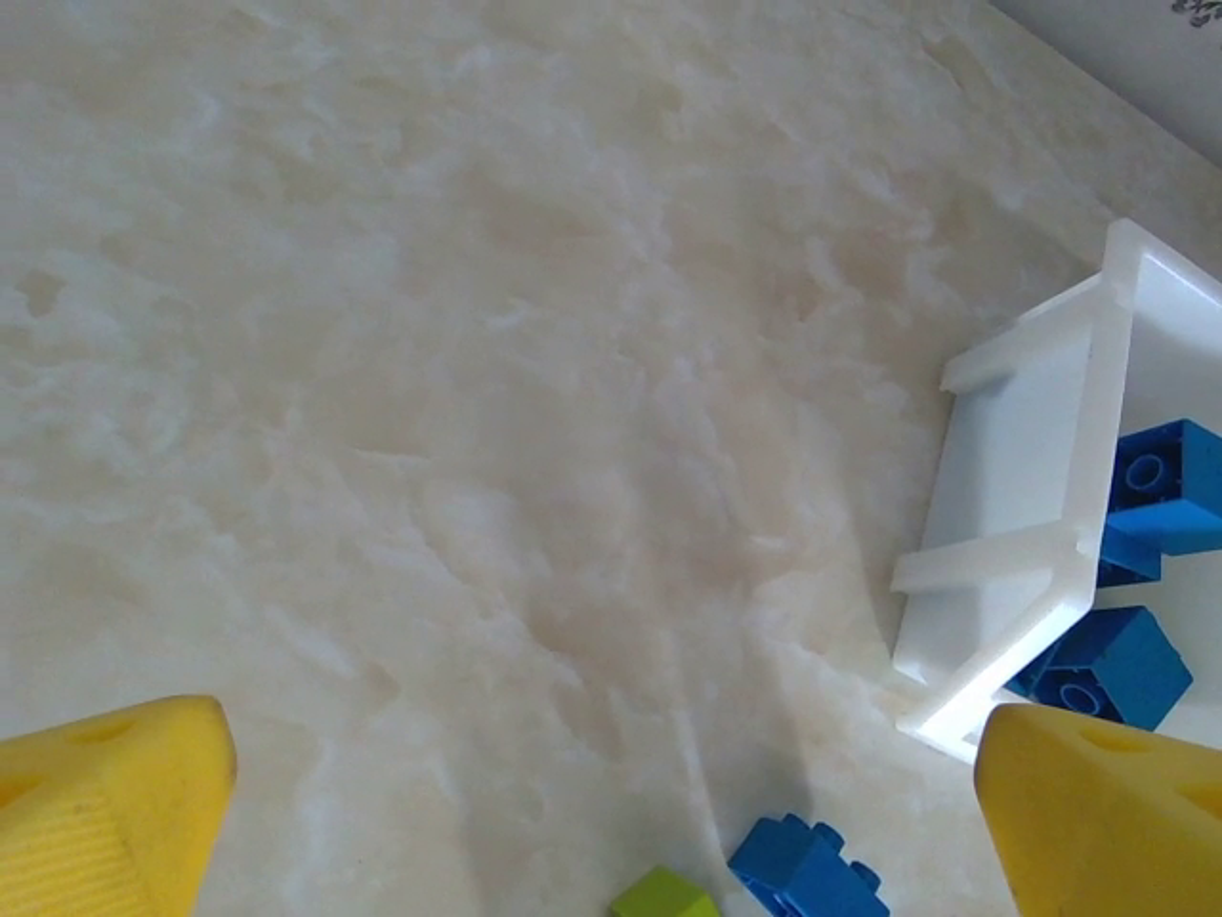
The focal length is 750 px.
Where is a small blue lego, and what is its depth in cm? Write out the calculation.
Pixel: (787, 860)
Opposite edges: (730, 865), (863, 865)
Span in pixels = 863 - 730 = 133 px
True span ~ 3.9 cm
Distance = focal length * true span / span in pixels = 750 * 3.9 / 133 = 22.0 cm
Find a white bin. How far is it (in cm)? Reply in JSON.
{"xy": [1117, 358], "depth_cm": 23.2}
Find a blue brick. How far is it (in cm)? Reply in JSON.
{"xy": [1165, 505], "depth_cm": 24.9}
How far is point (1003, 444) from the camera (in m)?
0.264
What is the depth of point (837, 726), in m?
0.255
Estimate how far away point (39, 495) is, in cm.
19.7
